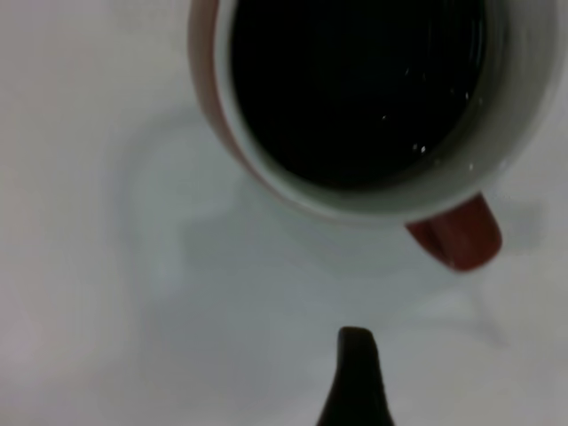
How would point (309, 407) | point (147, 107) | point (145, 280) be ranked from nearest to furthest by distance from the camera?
point (147, 107) < point (145, 280) < point (309, 407)

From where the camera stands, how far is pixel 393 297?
0.27 meters

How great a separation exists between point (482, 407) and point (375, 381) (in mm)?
229

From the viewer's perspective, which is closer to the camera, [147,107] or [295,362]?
[147,107]

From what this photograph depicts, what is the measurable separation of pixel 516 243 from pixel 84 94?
21.3 centimetres

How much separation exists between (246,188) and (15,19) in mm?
114

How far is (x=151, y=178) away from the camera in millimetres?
239

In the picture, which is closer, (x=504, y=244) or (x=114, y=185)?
(x=114, y=185)

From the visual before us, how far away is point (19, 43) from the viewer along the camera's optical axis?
216 mm

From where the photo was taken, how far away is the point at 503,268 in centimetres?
27.2

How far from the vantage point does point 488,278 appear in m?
0.27

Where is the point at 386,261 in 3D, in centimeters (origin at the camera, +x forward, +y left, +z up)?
(26.4, -5.2, -2.1)

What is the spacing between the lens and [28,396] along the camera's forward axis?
26.3 centimetres

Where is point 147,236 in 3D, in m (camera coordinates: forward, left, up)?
(0.246, 0.060, -0.009)

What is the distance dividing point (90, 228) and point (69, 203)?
0.01 meters

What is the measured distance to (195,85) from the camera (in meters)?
0.22

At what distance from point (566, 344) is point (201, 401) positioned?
19.5 cm

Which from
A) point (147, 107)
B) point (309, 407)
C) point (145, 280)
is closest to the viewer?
point (147, 107)

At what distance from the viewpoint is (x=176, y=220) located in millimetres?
246

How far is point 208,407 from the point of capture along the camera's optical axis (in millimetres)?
277

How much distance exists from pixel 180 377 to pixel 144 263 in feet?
0.21

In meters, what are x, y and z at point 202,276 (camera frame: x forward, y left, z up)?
(0.256, 0.036, -0.028)

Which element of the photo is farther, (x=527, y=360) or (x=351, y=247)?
(x=527, y=360)
